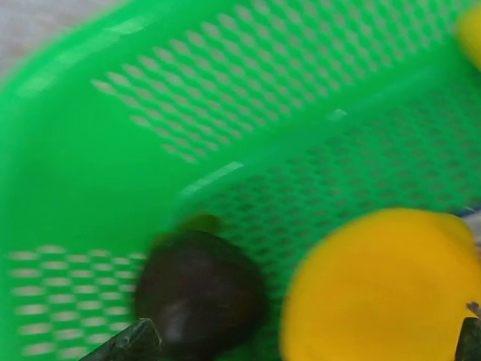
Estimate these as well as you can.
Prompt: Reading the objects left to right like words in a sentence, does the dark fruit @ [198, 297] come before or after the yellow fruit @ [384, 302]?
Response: before

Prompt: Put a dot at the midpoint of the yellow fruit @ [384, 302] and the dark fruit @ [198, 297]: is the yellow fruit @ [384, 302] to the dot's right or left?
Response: right

